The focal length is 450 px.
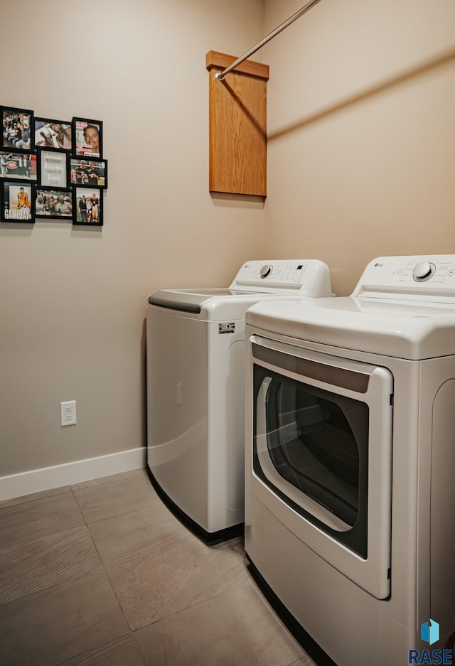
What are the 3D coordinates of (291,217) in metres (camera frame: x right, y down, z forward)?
(0.33, -0.60, 2.36)

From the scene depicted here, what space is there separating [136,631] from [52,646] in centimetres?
22

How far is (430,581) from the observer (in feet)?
3.03

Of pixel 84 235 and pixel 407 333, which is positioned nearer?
pixel 407 333

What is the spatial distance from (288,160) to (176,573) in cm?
197

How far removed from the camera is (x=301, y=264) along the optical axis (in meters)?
2.01

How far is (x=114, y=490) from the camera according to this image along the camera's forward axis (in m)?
2.07

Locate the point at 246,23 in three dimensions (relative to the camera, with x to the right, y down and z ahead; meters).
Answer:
(0.10, -1.66, 2.42)

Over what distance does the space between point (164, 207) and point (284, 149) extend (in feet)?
2.34

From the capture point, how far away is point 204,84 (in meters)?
2.32

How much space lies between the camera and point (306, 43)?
7.14ft

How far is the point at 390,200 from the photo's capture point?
179cm

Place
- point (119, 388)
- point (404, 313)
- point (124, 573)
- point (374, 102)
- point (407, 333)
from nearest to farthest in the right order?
1. point (407, 333)
2. point (404, 313)
3. point (124, 573)
4. point (374, 102)
5. point (119, 388)

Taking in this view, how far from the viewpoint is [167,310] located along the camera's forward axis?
1.86 metres

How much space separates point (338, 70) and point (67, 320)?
1.65m

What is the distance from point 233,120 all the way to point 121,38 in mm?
649

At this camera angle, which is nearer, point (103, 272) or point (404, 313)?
point (404, 313)

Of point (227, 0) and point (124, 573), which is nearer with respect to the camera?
point (124, 573)

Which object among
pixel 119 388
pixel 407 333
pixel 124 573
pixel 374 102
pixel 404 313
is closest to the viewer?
pixel 407 333

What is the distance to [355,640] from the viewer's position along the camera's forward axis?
3.31 feet

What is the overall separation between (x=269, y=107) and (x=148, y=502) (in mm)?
2123

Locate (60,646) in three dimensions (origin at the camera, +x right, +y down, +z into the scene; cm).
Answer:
(-45, 84, 121)

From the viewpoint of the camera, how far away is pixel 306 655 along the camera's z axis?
1184mm
